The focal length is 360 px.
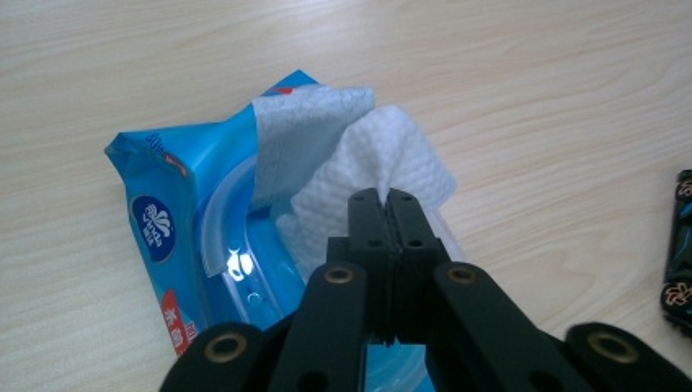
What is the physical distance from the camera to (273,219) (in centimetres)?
12.0

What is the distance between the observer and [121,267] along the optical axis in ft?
0.619

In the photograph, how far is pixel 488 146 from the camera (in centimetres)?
25.7

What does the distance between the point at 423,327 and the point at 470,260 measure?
0.509 ft

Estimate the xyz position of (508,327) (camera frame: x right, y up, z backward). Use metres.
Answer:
(0.026, -0.021, -0.056)

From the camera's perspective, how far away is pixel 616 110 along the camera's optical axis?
29.2 centimetres

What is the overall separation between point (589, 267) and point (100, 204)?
0.306 metres

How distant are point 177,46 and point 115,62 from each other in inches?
1.62

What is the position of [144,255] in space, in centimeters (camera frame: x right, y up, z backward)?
(-10.1, -3.0, -17.6)

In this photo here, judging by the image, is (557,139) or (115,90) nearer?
(115,90)

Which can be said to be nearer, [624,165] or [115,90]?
[115,90]

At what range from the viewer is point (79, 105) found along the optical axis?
0.219 metres

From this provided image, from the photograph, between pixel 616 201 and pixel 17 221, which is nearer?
pixel 17 221

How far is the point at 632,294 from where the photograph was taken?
230mm

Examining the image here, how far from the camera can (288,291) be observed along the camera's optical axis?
0.415 ft

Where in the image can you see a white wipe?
(392, 159)

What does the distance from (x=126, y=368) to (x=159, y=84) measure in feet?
0.562

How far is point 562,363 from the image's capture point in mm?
49
